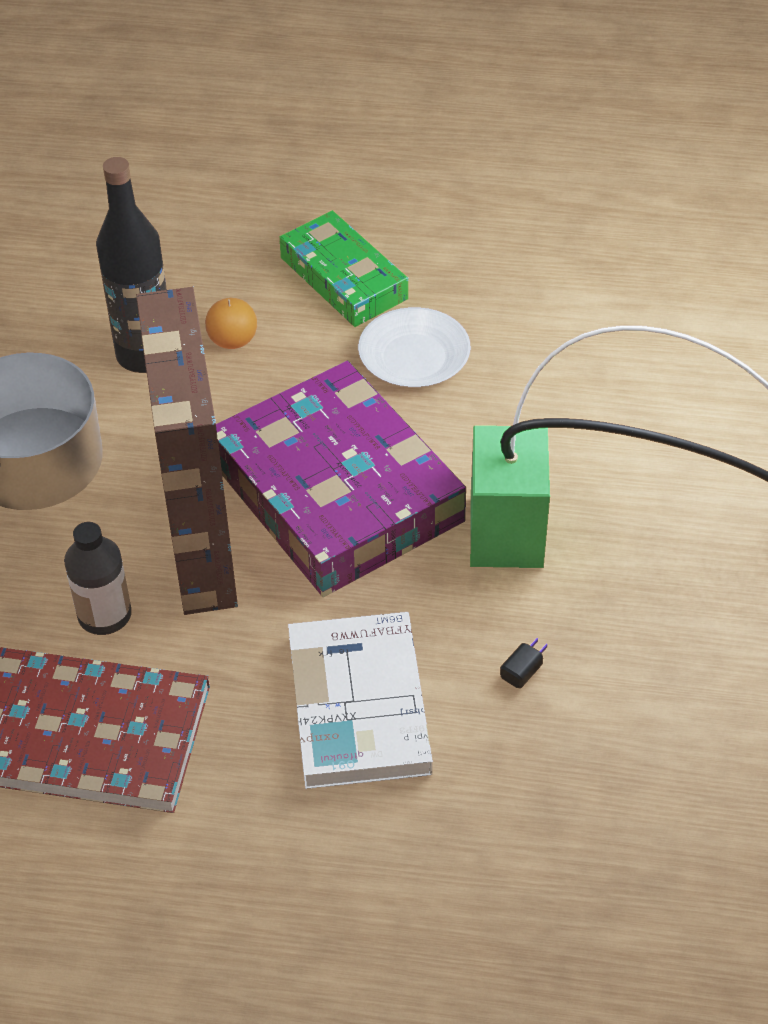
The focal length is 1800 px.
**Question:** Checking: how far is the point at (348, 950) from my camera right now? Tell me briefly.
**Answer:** Maybe 176cm.

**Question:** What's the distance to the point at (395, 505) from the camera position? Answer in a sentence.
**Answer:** Its depth is about 205cm.

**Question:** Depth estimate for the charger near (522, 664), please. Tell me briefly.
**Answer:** Depth: 195cm.

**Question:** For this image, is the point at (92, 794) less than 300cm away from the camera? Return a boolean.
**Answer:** True

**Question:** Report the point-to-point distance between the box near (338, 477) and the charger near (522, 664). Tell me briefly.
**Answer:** Somewhere around 31cm.

